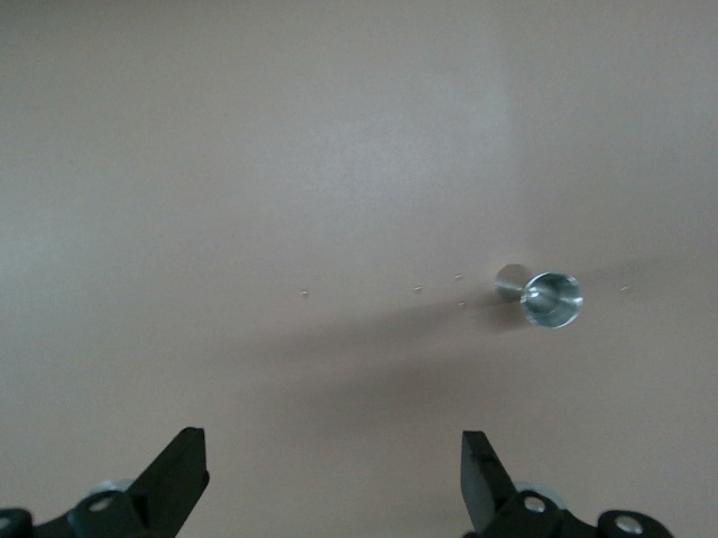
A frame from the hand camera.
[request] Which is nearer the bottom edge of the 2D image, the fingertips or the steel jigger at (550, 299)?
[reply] The fingertips.
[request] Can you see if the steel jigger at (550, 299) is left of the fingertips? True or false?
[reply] False.
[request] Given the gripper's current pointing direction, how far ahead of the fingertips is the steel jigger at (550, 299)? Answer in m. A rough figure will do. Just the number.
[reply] 0.24
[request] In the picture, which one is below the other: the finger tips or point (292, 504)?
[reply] Point (292, 504).
